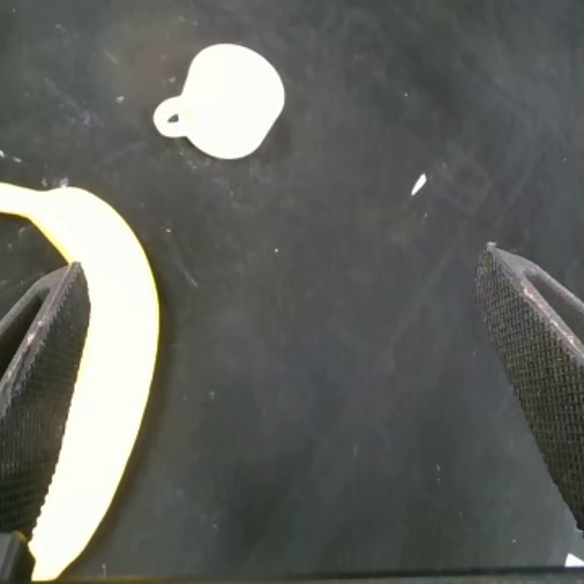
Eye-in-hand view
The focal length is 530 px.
If you stood beside the camera facing the same way as the lens, which side is the banana at pixel (112, 357) on, right or left? Answer in JSON. -> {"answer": "left"}
Starting at the banana at pixel (112, 357) in the picture, which direction, right or left, leads horizontally to the small cup at pixel (224, 99)? Answer in JSON. -> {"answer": "right"}
